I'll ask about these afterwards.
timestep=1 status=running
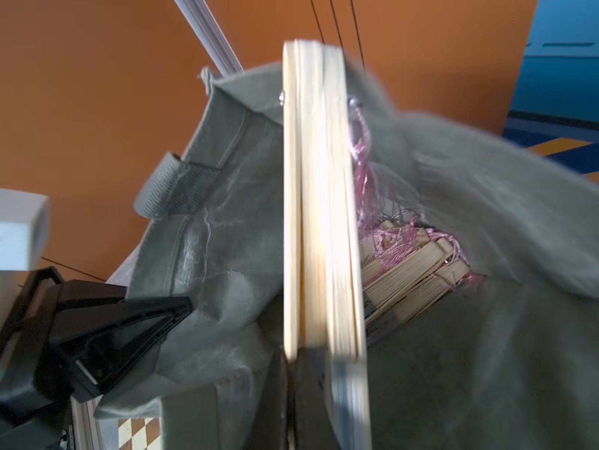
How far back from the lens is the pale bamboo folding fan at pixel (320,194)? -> around 0.091m
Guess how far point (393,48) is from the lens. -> around 0.357m
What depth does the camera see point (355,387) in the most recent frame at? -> around 0.083m
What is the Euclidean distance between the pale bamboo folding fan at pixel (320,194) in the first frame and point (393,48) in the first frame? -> around 0.369m
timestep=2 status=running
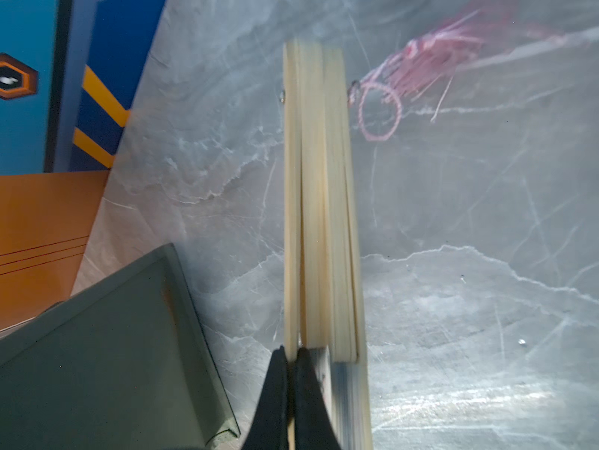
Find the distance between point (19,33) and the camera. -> around 0.204m
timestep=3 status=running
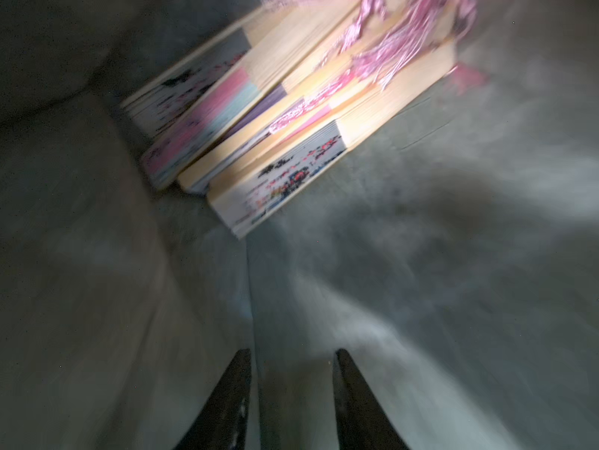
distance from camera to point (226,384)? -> around 0.074m
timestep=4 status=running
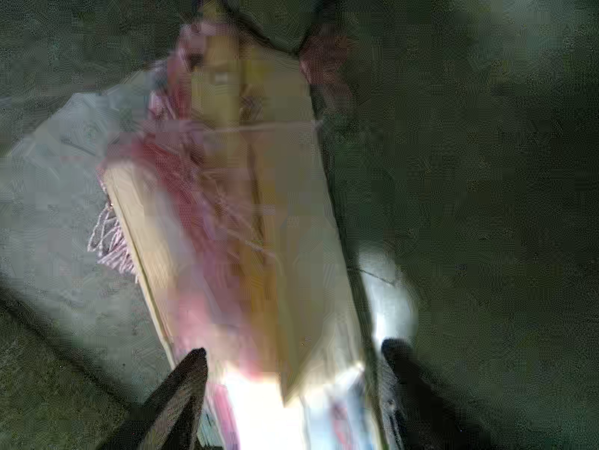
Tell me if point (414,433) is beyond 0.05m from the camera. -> yep
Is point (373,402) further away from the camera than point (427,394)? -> yep
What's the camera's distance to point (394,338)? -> around 0.093m
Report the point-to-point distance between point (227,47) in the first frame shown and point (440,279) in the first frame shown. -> around 0.672m
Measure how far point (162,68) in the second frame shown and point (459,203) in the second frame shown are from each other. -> around 0.306m
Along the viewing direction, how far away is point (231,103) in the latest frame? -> around 0.088m
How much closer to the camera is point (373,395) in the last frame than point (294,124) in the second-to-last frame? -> 0.093m
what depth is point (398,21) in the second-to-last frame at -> around 0.179m
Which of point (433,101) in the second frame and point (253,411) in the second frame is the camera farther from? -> point (253,411) in the second frame
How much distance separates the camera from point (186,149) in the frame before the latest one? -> around 0.190m
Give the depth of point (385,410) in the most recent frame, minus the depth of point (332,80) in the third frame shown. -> -0.097m
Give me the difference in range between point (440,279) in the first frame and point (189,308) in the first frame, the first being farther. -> around 0.127m
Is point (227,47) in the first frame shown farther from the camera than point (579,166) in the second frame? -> yep
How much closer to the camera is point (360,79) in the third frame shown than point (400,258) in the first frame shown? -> 0.134m
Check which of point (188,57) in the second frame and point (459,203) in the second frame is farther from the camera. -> point (188,57) in the second frame
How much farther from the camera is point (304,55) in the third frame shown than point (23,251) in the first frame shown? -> 0.055m
